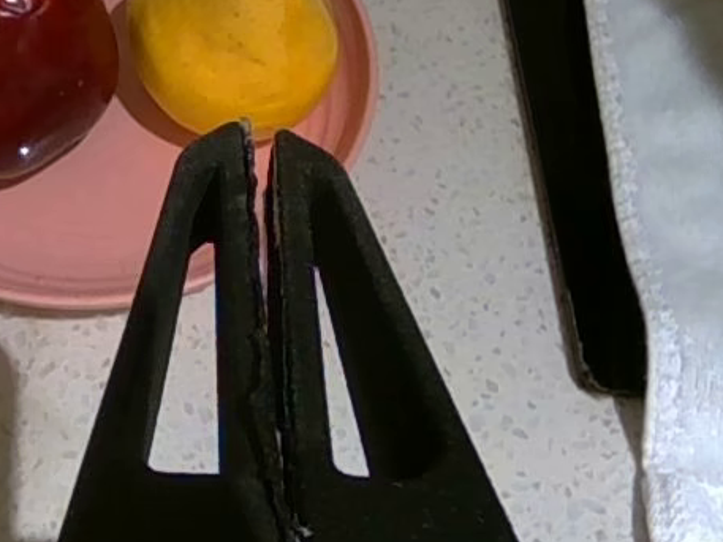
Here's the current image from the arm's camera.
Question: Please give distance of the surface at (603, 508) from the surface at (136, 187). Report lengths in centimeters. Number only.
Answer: 17.5

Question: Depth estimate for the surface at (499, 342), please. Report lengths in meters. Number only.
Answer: 0.351

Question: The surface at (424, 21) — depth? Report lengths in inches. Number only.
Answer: 16.5

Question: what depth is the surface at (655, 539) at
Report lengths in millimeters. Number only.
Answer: 321

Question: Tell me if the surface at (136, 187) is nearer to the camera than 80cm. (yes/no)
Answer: yes

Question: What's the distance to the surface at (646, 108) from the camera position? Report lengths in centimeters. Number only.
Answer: 40.5

